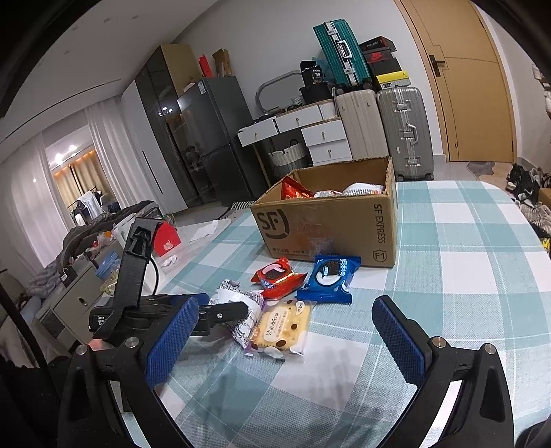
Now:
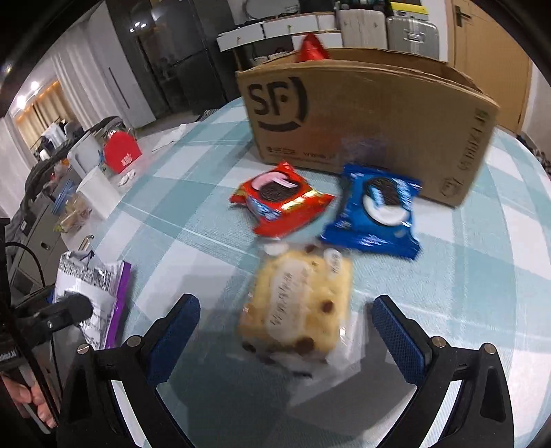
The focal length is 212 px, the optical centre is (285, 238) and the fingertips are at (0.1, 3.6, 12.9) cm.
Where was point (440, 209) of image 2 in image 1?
[380, 270]
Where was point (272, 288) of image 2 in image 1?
[268, 320]
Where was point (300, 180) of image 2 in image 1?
[287, 267]
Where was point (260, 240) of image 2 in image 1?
[265, 300]
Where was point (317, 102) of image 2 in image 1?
[292, 222]
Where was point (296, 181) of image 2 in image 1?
[285, 268]
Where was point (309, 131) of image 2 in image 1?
[292, 238]
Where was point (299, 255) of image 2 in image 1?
[283, 305]
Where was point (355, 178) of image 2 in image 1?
[318, 263]
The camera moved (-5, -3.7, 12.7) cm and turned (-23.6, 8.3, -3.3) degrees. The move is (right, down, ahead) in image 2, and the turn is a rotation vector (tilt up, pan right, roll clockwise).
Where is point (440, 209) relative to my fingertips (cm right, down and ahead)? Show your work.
Same point in image 1: (380, 270)
Lens distortion: too large to triangulate
Estimated depth ≈ 14.8 cm
Right of the camera ≈ 13.7 cm
Down from the camera ≈ -2.6 cm
From the fingertips = (right, down, depth) - fingertips = (13.7, -2.6, 14.8) - (0.1, 3.6, 12.9) = (13.6, -6.2, 1.9) cm
Between the fingers? no
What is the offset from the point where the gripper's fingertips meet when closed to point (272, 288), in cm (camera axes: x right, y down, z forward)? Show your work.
Same point in image 1: (268, 320)
Lens distortion: too large to triangulate
Estimated depth ≈ 11.9 cm
Right of the camera = (x - centre x) · depth / focal length = (272 - 285) · 11.9 / 212 = -0.7 cm
Down from the camera = (y - centre y) · depth / focal length = (288 - 238) · 11.9 / 212 = 2.8 cm
From the fingertips = (right, down, depth) - fingertips = (-0.7, 2.8, 11.9) - (0.1, 3.6, 12.9) = (-0.8, -0.8, -1.0) cm
Between the fingers? maybe
